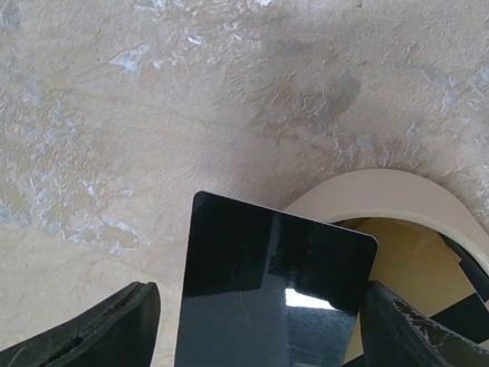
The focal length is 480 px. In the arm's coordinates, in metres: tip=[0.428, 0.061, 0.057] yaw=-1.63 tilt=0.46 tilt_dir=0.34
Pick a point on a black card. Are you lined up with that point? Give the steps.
Black card: pixel (277, 271)
Going straight down, the gripper lands at: (257, 292)
Error right in the image ≈ 0.006 m
Error up in the image ≈ 0.010 m
Image right, in the arm's axes = (cos(yaw), sin(yaw)) = (cos(-1.63), sin(-1.63)) = (-0.059, -0.998)
Image up, in the arm's axes = (-sin(yaw), cos(yaw)) = (0.998, -0.059)
Move = error right × image right + error up × image up = 0.006 × (-0.059, -0.998) + 0.010 × (0.998, -0.059) = (0.010, -0.007) m
New position = tip + move = (0.428, 0.061) + (0.010, -0.007) = (0.438, 0.054) m
Length of the move = √(0.010² + (-0.007)²) = 0.012 m
Lined up (within 0.02 m)? 0.012 < 0.02, so yes
